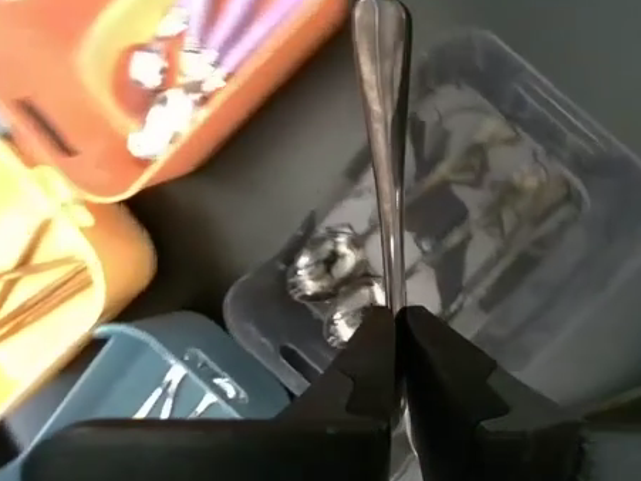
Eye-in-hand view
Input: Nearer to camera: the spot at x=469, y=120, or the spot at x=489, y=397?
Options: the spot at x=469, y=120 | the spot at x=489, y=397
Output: the spot at x=489, y=397
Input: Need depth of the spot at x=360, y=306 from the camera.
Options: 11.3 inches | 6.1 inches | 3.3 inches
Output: 11.3 inches
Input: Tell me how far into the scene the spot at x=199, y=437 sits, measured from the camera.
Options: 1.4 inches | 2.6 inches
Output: 1.4 inches
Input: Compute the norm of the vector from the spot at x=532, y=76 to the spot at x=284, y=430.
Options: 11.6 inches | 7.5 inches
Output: 11.6 inches
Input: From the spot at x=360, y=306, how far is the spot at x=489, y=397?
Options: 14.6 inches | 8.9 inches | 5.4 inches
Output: 8.9 inches
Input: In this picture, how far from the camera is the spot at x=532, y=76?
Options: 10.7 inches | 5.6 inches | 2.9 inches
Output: 10.7 inches
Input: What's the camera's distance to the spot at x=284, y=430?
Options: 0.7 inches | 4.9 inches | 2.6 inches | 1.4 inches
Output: 1.4 inches
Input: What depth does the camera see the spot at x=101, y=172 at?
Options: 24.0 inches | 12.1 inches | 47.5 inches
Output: 12.1 inches
